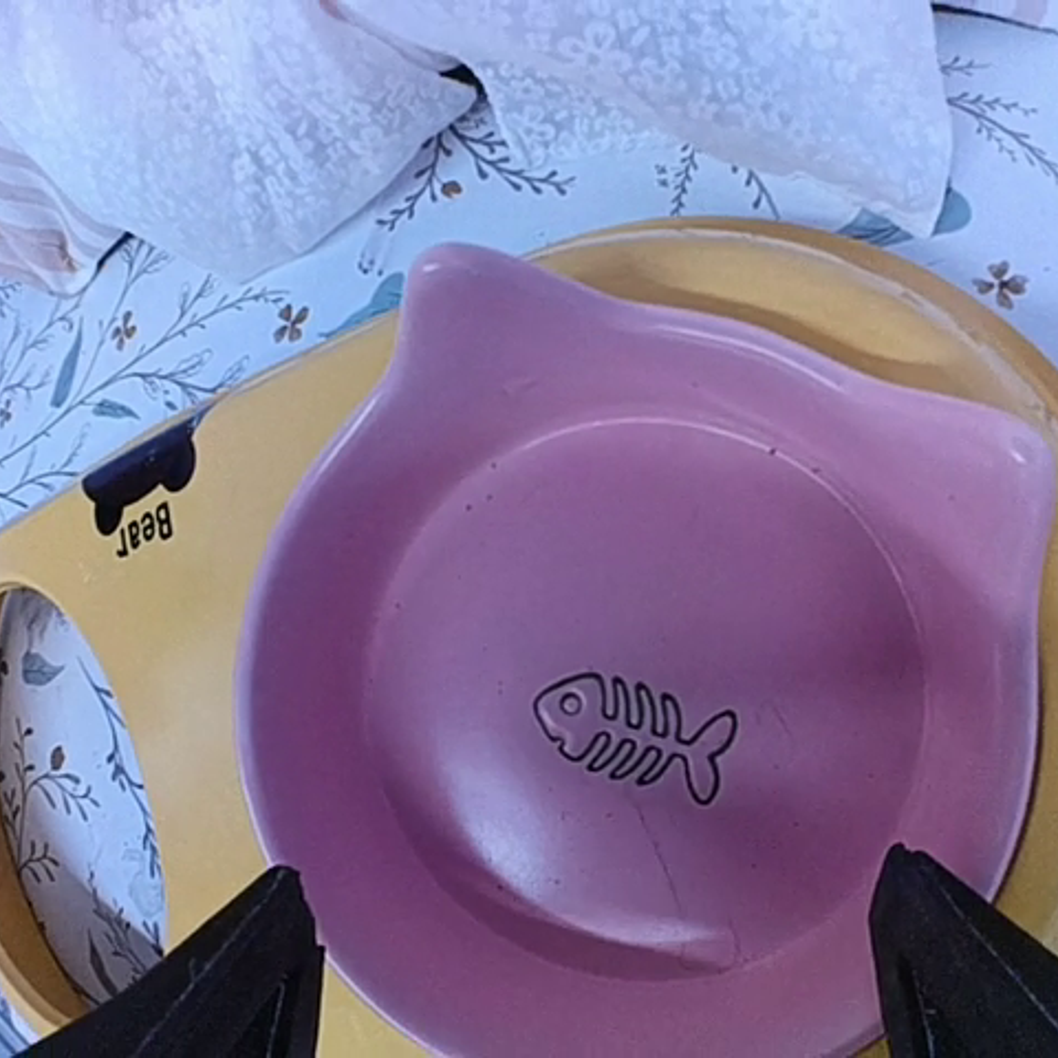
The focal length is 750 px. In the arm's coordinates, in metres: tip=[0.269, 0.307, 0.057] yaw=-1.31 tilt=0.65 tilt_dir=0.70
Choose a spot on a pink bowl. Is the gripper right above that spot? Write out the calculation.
Pink bowl: pixel (640, 618)
Going straight down, the gripper lands at: (654, 846)
Offset right in the image ≈ -0.001 m
Offset up in the image ≈ 0.041 m
Image right, in the arm's axes = (cos(yaw), sin(yaw)) = (cos(-1.31), sin(-1.31)) = (0.258, -0.966)
Image up, in the arm's axes = (-sin(yaw), cos(yaw)) = (0.966, 0.258)
Move = offset right * image right + offset up * image up = -0.001 * (0.258, -0.966) + 0.041 * (0.966, 0.258) = (0.039, 0.012) m
Goal = tip + move = (0.269, 0.307) + (0.039, 0.012) = (0.308, 0.319) m
Length of the move = sqrt(0.039^2 + 0.012^2) = 0.041 m
Lined up (within 0.02 m)? 0.041 >= 0.02, so no
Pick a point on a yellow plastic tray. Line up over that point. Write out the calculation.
Yellow plastic tray: pixel (155, 589)
Going straight down, the gripper lands at: (654, 846)
Offset right in the image ≈ -0.100 m
Offset up in the image ≈ 0.047 m
Image right, in the arm's axes = (cos(yaw), sin(yaw)) = (cos(-1.31), sin(-1.31)) = (0.258, -0.966)
Image up, in the arm's axes = (-sin(yaw), cos(yaw)) = (0.966, 0.258)
Move = offset right * image right + offset up * image up = -0.100 * (0.258, -0.966) + 0.047 * (0.966, 0.258) = (0.020, 0.109) m
Goal = tip + move = (0.269, 0.307) + (0.020, 0.109) = (0.289, 0.416) m
Length of the move = sqrt(0.020^2 + 0.109^2) = 0.111 m
Lined up before the move (within 0.02 m)? 0.111 >= 0.02, so no
